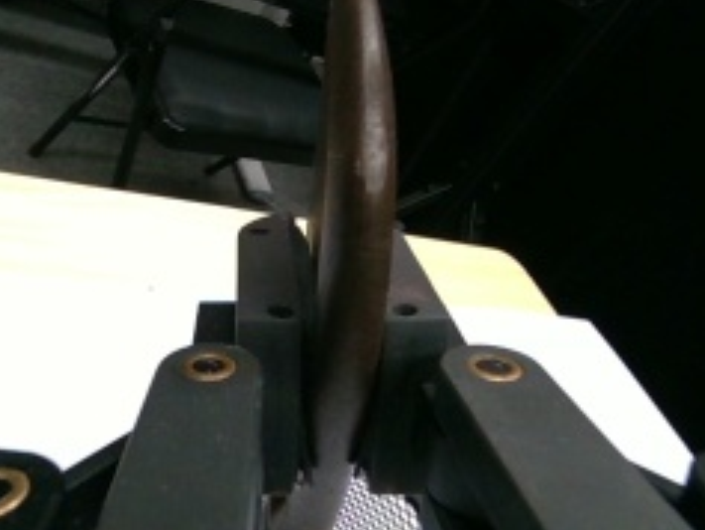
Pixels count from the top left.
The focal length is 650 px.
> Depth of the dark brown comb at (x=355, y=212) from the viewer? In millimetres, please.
Approximately 74 millimetres.
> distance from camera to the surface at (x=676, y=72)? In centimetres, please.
The camera is 120.6 centimetres from the surface at (x=676, y=72).
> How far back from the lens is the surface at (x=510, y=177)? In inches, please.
Around 57.2 inches.
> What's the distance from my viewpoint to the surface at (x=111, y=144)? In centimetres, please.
The camera is 142.9 centimetres from the surface at (x=111, y=144).
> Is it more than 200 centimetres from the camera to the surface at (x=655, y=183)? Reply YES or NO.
NO
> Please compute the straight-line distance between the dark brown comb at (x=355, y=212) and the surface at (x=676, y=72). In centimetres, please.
roughly 130.6 centimetres
